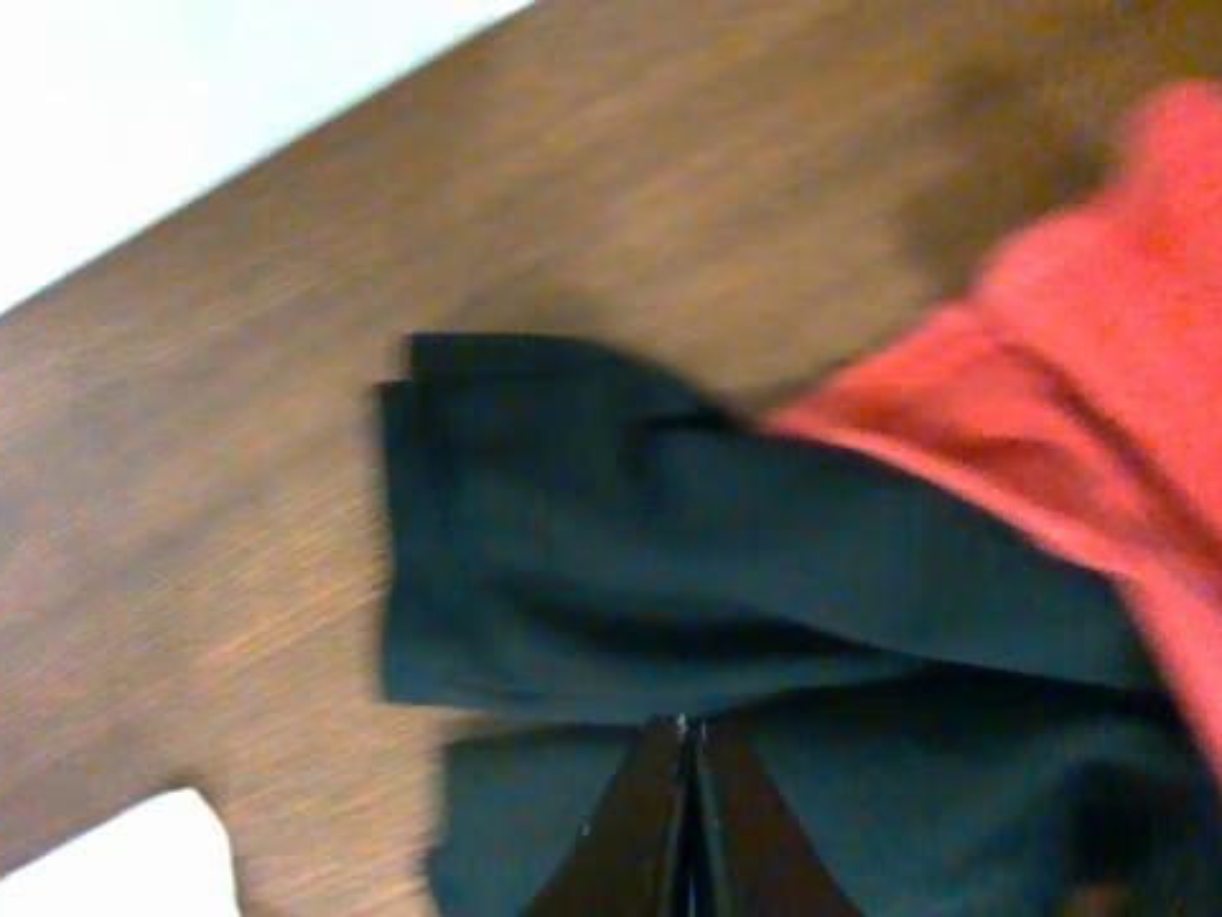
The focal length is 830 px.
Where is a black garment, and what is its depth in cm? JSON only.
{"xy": [665, 564], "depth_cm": 20.5}
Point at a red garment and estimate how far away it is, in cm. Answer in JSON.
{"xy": [1202, 390], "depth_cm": 18.3}
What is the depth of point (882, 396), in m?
0.207
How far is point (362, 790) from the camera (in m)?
0.220
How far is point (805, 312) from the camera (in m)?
0.218
